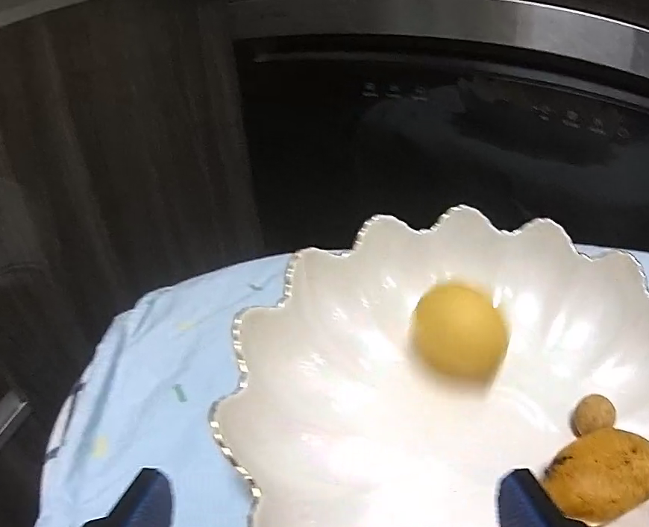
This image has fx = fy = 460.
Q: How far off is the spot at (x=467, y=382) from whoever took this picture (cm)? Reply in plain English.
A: Estimated at 25.4 cm.
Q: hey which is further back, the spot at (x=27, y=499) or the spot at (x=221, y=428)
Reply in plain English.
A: My answer is the spot at (x=27, y=499).
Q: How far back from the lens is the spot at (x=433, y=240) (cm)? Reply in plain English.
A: I'd estimate 30.6 cm.
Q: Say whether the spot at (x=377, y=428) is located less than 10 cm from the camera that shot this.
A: no
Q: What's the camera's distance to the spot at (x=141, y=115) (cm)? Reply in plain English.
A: It's 46.5 cm away.
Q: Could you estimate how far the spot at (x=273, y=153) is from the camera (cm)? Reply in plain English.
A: The spot at (x=273, y=153) sits about 58.3 cm away.
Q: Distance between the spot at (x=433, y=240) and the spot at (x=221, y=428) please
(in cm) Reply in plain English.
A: roughly 19.3 cm
